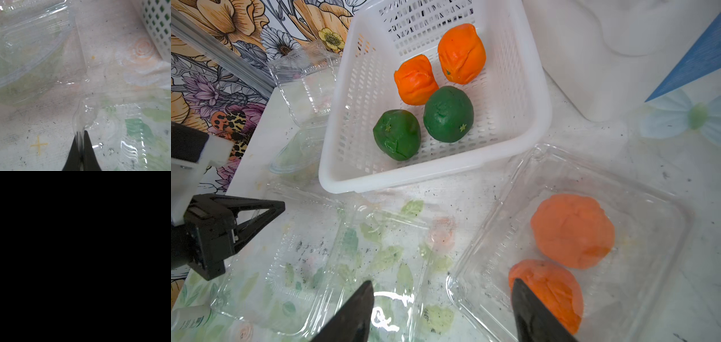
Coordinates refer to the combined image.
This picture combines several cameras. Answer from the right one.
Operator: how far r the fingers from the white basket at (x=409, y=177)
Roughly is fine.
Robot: 11 centimeters
